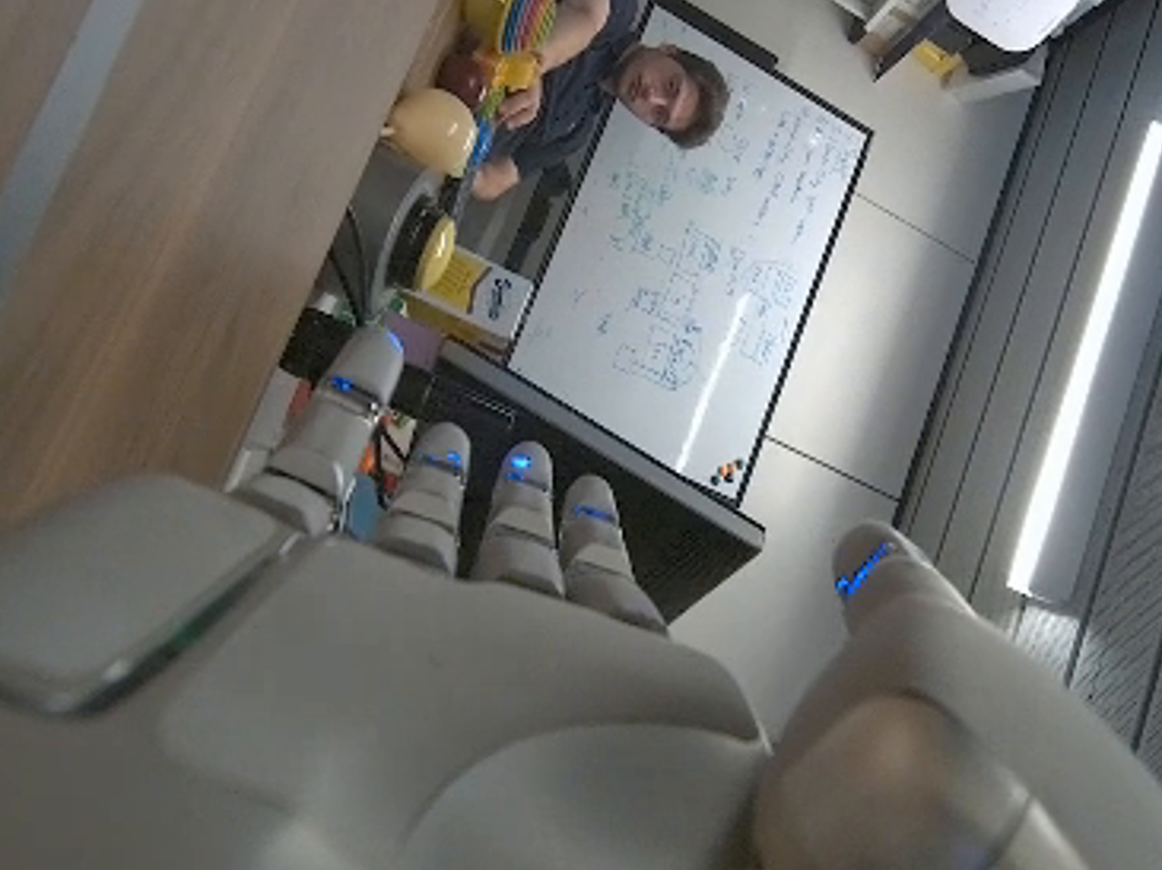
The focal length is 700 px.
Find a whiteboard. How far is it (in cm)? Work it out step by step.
Pixel: (700, 227)
Edges: (572, 203), (808, 297)
Size in pixels = sqrt((808 - 572)^2 + (297 - 203)^2) = 254 px
Real size ≈ 73.7 cm
Distance from the camera = focal length * real size / size in pixels = 700 * 73.7 / 254 = 203.1 cm
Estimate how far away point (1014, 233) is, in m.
2.354
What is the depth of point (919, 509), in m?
2.320
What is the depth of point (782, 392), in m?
2.319
